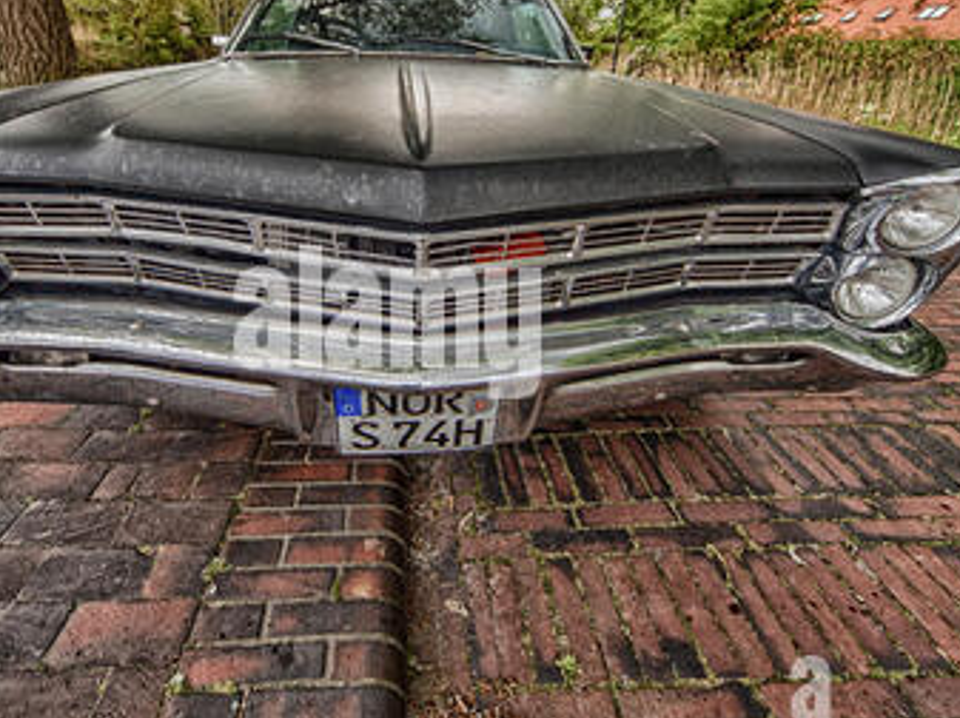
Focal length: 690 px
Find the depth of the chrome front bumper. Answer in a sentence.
The depth is 1.2 m.
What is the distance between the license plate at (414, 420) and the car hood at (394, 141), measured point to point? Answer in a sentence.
I get 0.5 m.
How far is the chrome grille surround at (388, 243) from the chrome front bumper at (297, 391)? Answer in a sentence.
I'd say 0.3 m.
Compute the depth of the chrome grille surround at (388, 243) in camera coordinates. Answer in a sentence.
It's about 1.2 m away.
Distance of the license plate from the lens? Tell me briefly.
About 1.3 m from the camera.
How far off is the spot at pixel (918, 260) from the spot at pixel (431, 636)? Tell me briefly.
Around 1.2 m.
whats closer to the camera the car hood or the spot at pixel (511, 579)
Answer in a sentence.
It looks like the car hood is nearer.
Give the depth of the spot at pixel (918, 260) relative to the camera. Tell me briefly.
Maybe 1.3 m.
